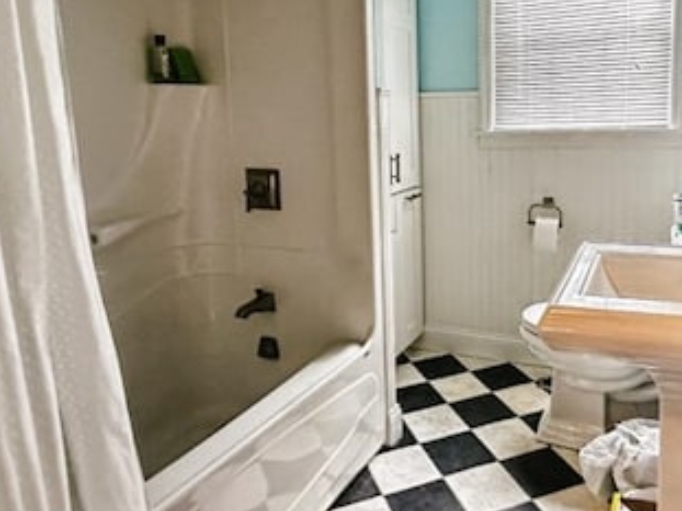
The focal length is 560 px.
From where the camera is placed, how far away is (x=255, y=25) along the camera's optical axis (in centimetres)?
182

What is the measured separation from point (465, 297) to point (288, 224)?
107 cm

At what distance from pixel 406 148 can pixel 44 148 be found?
1.72 metres

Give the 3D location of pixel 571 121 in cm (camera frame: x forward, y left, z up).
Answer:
(219, -97, 57)

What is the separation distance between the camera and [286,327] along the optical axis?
2011 mm

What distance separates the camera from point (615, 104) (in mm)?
2089

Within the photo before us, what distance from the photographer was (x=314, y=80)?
1742 millimetres

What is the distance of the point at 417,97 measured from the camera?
2.48 m

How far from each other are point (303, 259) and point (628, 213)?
1.32 metres

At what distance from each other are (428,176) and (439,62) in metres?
0.52

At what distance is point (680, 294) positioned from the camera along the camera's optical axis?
140cm

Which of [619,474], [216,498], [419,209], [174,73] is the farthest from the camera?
[419,209]

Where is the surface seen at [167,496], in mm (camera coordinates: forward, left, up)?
(1185, 311, -444)

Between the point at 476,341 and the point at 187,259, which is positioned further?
the point at 476,341

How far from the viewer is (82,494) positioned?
992 millimetres

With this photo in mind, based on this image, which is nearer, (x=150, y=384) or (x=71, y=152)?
(x=71, y=152)

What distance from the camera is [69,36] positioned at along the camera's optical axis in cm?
176

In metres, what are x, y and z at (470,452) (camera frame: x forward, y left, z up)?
(1.94, -0.45, -0.65)

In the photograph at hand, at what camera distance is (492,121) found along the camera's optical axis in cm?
234

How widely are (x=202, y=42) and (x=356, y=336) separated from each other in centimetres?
112

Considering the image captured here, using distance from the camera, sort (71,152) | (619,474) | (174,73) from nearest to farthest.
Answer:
(71,152)
(619,474)
(174,73)

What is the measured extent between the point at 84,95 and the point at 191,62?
13.6 inches

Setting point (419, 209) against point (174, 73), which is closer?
point (174, 73)
